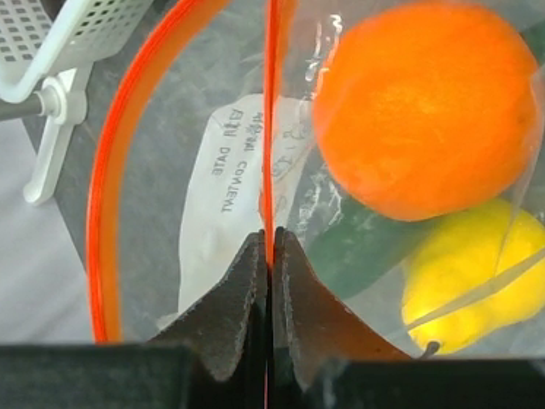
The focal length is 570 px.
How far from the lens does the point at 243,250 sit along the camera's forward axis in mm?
133

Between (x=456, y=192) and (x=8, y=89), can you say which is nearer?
(x=456, y=192)

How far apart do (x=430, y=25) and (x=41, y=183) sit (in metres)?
0.65

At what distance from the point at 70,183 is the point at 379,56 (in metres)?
0.61

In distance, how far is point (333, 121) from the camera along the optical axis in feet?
0.63

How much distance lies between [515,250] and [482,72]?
10.9 cm

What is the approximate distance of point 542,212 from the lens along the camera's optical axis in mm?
297

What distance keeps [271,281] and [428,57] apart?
10.0 cm

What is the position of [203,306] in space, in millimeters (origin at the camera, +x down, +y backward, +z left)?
(17, -99, 12)

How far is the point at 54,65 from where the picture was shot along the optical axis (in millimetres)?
424

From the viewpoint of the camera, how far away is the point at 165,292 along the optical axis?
607 millimetres

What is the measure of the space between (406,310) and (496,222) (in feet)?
0.18

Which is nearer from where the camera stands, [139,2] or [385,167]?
[385,167]

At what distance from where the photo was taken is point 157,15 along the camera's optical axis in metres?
0.50

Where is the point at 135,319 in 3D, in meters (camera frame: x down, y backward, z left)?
(0.132, -0.672, 0.159)

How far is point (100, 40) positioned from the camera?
0.46m

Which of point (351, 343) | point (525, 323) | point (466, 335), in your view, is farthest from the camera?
point (525, 323)

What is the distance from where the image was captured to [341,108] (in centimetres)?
19.0

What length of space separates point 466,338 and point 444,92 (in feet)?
0.41

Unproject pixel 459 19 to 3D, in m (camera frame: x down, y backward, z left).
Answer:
(-0.060, -0.182, -0.061)

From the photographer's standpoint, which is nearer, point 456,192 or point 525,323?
point 456,192

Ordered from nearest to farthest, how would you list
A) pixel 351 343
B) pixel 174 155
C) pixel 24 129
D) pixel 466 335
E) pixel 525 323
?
pixel 351 343, pixel 466 335, pixel 525 323, pixel 174 155, pixel 24 129

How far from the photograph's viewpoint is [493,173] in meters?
0.19
